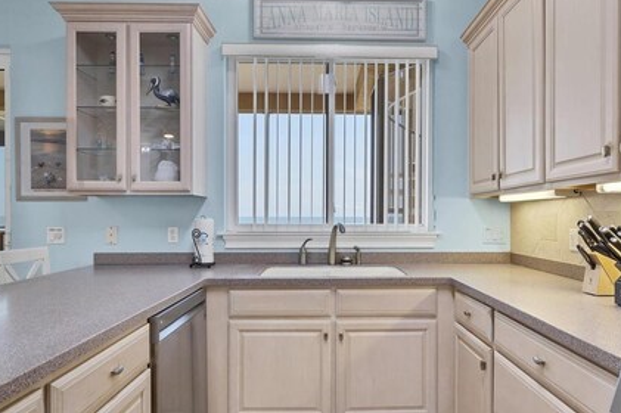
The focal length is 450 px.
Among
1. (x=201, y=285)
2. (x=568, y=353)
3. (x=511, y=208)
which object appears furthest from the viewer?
(x=511, y=208)

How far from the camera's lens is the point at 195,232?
8.85 feet

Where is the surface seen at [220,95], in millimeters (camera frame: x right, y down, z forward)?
(-558, -691, 2918)

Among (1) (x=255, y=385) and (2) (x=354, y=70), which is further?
(2) (x=354, y=70)

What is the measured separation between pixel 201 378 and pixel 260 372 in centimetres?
29

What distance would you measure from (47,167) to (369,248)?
6.72ft

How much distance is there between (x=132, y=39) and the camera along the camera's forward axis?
101 inches

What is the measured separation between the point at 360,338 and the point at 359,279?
30 cm

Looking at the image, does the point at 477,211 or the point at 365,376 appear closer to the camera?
the point at 365,376

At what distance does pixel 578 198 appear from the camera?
7.00 feet

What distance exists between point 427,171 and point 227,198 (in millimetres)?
1278

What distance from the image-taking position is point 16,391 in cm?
87

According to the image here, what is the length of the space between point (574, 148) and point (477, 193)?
3.46 feet

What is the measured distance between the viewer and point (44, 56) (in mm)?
2934

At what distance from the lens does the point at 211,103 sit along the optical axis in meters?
2.92

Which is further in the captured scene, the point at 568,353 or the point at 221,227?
the point at 221,227

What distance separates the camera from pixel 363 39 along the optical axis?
9.51ft

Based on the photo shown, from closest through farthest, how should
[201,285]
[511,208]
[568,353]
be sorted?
[568,353] < [201,285] < [511,208]

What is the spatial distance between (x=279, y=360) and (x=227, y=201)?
1.08 m

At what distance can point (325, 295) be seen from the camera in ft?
7.46

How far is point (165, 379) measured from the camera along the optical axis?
1.67m

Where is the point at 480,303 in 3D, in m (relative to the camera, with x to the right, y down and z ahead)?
(0.73, 0.42, 1.89)

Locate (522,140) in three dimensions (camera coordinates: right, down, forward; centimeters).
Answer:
(99, -30, 208)
